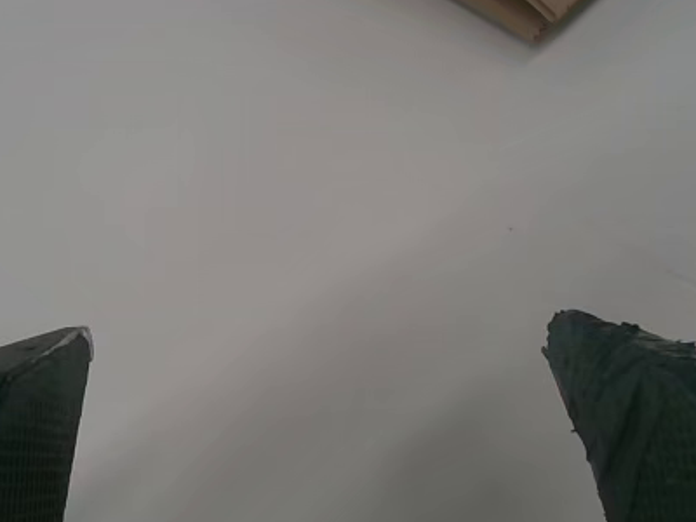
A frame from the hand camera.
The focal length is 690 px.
### What is the distance between the camera and the spot at (689, 268)? Reply in plain English.
Somewhere near 6.8 inches.

### Camera-wise, the spot at (642, 468) or the spot at (568, 362), which is closer? Reply in plain English.
The closer one is the spot at (642, 468).

### Camera-to-spot at (23, 348) range? Reply in plain English.
Roughly 3.3 inches from the viewpoint.

### How far back from the lens is the spot at (46, 413)? Reply in plain English.
It's about 3.1 inches away.

